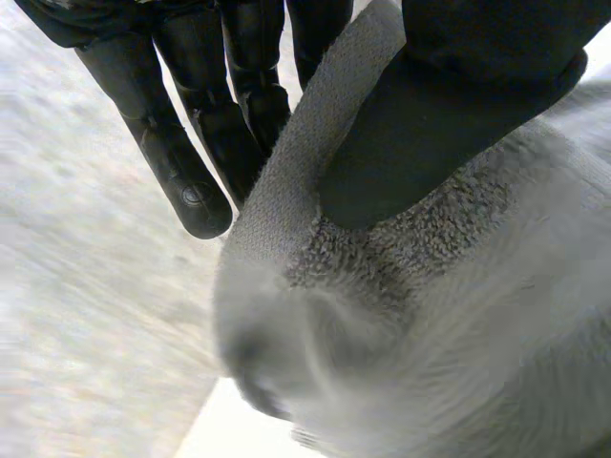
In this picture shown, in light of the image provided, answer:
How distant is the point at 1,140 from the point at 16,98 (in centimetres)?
6.9

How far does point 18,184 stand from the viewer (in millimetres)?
497

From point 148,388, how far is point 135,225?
0.760ft

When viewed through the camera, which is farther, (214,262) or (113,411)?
(214,262)

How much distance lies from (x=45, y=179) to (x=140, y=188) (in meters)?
0.12

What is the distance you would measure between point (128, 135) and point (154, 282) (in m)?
0.24

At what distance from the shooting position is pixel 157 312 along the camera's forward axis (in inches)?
21.12

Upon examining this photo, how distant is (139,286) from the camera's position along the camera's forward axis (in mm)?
535

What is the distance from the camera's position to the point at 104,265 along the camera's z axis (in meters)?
0.52

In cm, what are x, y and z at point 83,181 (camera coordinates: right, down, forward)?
(-32.2, -7.3, 53.8)

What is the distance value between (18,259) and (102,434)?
0.25m

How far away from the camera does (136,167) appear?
58.0 centimetres

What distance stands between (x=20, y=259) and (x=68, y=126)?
0.20 meters

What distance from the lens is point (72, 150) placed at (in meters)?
0.54

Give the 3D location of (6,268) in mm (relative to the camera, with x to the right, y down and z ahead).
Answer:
(-376, 46, 465)

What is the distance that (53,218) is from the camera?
1.661 ft

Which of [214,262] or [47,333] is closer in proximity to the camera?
[47,333]

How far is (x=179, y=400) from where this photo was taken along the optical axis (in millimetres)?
518

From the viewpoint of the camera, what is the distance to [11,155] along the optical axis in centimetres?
50.2

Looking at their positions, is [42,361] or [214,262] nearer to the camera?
[42,361]

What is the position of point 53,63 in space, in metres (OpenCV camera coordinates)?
(-0.382, -0.256, 0.562)
